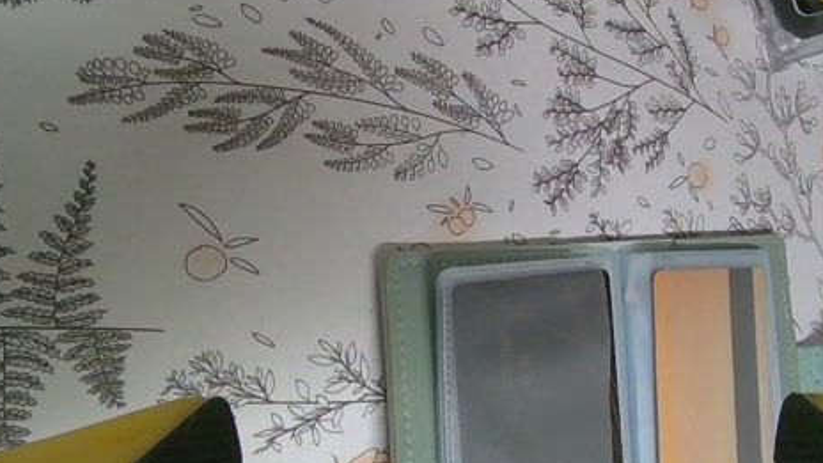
If the picture were rotated 90 degrees to the right, would the dark grey VIP card near x=531, y=423 sit above or below the orange card near x=708, y=407? Answer: above
Which is horizontally closer to the right edge of the image, the orange card near x=708, y=407 or the dark grey VIP card near x=531, y=423? Answer: the orange card
